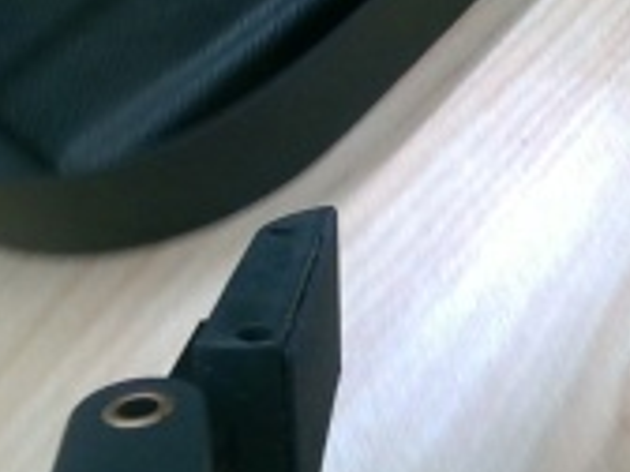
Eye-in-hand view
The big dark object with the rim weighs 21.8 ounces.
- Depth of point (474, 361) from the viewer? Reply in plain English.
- The distance from the camera to point (474, 361) is 162 mm.
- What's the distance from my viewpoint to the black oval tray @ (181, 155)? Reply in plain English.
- Measured from the camera, the black oval tray @ (181, 155) is 180 mm away.
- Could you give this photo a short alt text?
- A black gripper finger points toward a dark, rimmed object on a pale wood-grain surface.
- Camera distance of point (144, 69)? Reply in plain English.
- Along the camera's viewing axis, point (144, 69) is 206 mm out.
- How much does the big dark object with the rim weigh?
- 21.8 ounces
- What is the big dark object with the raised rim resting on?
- Table
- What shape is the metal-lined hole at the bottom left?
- Round
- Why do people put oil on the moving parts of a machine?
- Oil reduces friction, so the parts move smoothly and wear out more slowly.
